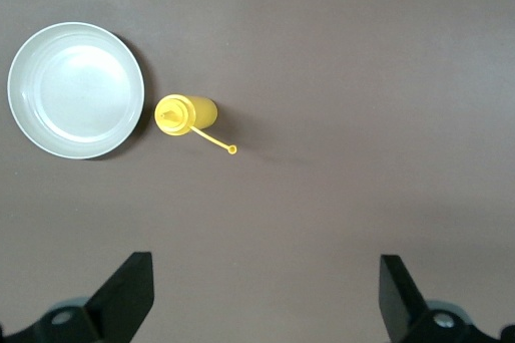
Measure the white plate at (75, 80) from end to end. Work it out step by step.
Physical size ≈ 19.8 cm
Edge pixels: (76, 22), (76, 157)
Size in pixels = 157 - 22 = 135 px
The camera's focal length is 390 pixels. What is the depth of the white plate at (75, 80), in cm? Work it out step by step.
Depth = focal length · physical size / size in pixels = 390 · 19.8 / 135 = 57.2 cm
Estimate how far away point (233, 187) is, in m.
0.59
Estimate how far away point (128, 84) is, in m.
0.58
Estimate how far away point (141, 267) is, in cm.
13.9
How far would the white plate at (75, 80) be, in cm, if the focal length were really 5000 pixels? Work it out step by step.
Depth = focal length · physical size / size in pixels = 5000 · 19.8 / 135 = 733.3 cm
